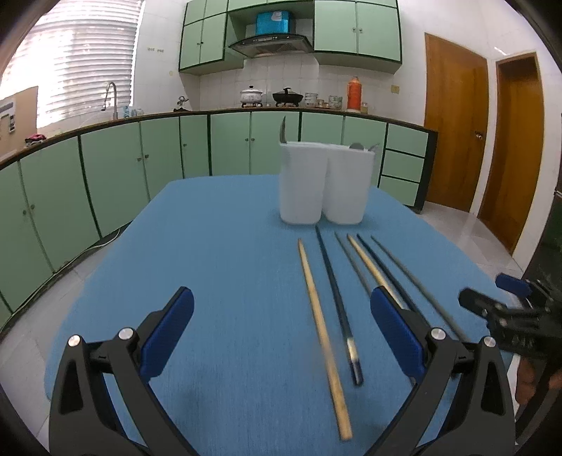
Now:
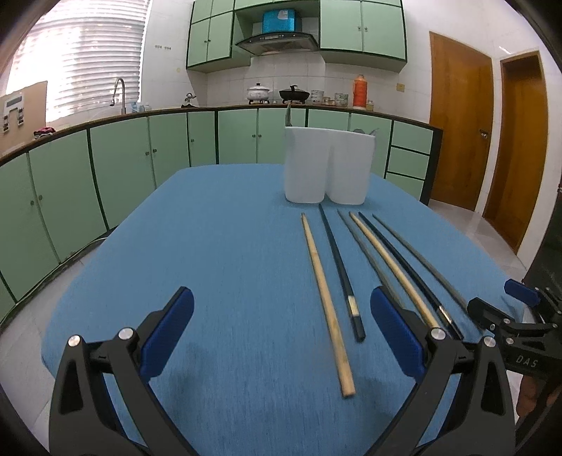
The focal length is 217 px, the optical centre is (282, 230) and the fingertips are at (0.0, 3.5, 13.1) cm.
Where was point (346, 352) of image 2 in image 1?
[345, 400]
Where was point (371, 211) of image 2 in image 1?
[369, 231]
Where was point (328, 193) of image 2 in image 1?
[324, 211]
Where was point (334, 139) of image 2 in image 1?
[331, 157]
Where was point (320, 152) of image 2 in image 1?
[317, 171]
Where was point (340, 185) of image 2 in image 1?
[337, 203]
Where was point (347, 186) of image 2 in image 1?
[344, 205]
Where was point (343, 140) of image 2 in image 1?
[341, 157]
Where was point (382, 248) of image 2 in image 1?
[381, 277]
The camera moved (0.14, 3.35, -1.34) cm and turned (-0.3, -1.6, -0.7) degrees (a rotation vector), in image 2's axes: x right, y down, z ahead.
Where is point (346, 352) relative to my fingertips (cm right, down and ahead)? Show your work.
Match in image 1: (345, 400)
Lens distortion: too large to triangulate
Depth ≈ 12.9 cm
Right of the camera ≈ 4.4 cm
Down from the camera ≈ 8.5 cm
From the fingertips = (right, down, depth) - fingertips = (4.4, 8.5, 12.9) - (0.0, 3.5, 13.1) = (4.4, 5.0, -0.2) cm
Between the fingers? no
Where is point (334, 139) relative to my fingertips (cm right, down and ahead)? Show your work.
Match in image 1: (331, 157)
Lens distortion: too large to triangulate
Depth ≈ 30.8 cm
Right of the camera ≈ 8.0 cm
Down from the camera ≈ -14.2 cm
From the fingertips = (right, down, depth) - fingertips = (8.0, -14.2, 30.8) - (0.0, 3.5, 13.1) = (8.0, -17.7, 17.7) cm
Between the fingers? no
